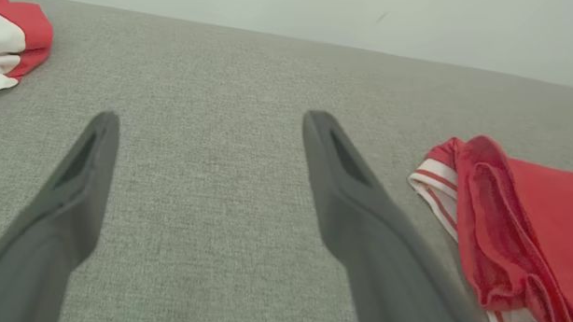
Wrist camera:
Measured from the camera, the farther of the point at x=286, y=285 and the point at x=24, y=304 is the point at x=286, y=285.
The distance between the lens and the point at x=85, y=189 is 8.0 cm.
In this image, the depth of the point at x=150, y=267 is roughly 21.8 cm.
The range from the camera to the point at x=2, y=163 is 23.4 cm.
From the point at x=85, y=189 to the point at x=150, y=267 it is 14.8 cm.
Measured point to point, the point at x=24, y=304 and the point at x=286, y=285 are 18.0 cm apart.
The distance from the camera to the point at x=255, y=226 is 25.2 cm.
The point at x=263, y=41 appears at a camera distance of 46.6 cm.
